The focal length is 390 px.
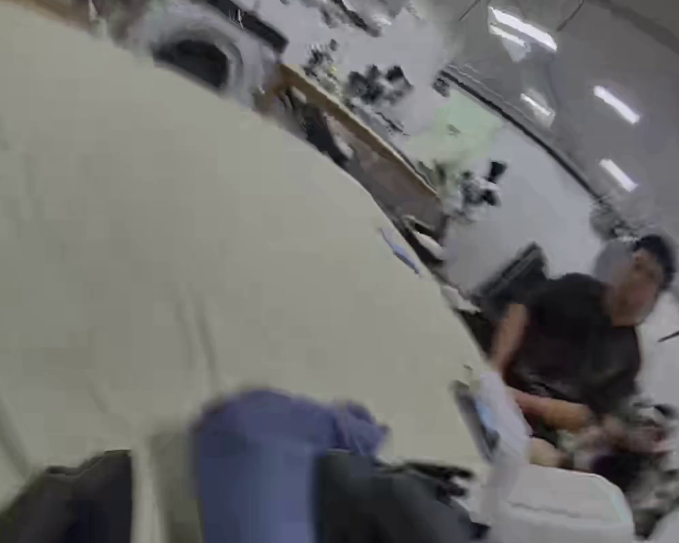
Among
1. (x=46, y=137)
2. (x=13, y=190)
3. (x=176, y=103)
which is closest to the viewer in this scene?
(x=13, y=190)

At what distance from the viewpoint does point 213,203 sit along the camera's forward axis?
1.470ft

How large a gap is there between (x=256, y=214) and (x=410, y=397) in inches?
12.90

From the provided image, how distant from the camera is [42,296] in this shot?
0.181 meters

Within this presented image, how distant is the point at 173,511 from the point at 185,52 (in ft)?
5.232

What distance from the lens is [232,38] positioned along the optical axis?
4.340ft

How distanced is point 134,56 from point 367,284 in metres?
0.758

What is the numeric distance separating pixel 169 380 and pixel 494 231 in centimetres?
549.7

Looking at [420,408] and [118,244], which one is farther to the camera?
[420,408]

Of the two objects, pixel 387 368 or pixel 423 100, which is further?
pixel 423 100

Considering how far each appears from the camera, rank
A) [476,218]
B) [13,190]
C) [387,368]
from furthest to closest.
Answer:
[476,218] → [387,368] → [13,190]

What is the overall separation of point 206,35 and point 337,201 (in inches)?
36.33

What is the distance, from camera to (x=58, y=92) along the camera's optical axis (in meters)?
0.359

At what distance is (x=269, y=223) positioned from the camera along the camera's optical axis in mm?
536

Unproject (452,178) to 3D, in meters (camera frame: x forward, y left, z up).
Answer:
(4.517, -1.378, 1.075)

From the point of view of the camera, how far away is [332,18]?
23.282 ft

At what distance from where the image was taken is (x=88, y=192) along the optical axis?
0.279 m

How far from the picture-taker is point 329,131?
4568 millimetres

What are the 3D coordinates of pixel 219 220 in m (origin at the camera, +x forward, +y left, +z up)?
(0.427, 0.136, 0.060)

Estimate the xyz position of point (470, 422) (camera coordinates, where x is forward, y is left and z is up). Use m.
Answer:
(0.653, -0.246, -0.260)

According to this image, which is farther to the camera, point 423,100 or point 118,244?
point 423,100

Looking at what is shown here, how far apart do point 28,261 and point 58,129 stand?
0.211 metres

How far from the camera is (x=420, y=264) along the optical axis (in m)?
1.273
